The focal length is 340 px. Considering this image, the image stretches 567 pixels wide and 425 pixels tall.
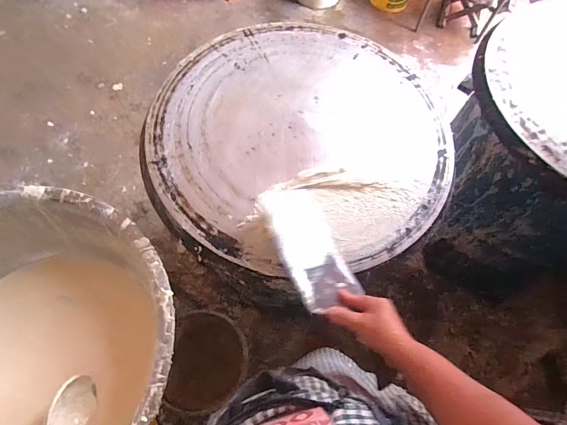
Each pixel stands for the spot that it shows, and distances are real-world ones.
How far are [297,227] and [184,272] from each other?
0.815 metres

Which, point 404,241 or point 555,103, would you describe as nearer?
point 404,241

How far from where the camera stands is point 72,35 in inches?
68.83

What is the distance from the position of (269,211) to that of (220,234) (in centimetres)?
9.8

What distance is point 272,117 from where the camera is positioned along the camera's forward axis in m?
0.698

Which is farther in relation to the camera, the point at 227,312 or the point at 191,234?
the point at 227,312

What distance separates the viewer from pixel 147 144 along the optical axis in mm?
668

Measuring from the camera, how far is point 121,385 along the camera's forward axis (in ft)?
2.230

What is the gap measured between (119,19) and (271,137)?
5.576 ft

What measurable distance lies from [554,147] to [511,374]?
974 millimetres

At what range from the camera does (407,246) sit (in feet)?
2.035

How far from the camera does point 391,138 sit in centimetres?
70.8

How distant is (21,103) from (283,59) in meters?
1.432

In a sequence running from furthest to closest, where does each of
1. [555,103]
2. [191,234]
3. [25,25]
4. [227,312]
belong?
[25,25] > [227,312] > [555,103] > [191,234]

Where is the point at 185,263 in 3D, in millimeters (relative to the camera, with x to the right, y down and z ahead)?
(-371, 192, 1282)

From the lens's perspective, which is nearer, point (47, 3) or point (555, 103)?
point (555, 103)

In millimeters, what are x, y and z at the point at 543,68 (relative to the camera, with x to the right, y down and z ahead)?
(605, -335, 785)

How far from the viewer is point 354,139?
68.3 cm

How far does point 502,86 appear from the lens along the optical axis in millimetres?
770

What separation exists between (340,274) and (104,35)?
1.888 metres

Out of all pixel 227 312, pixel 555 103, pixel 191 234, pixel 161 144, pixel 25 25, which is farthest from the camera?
pixel 25 25

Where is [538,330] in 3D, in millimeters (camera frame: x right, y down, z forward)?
(921, 426, 1220)

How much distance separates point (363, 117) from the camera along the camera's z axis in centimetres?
71.1
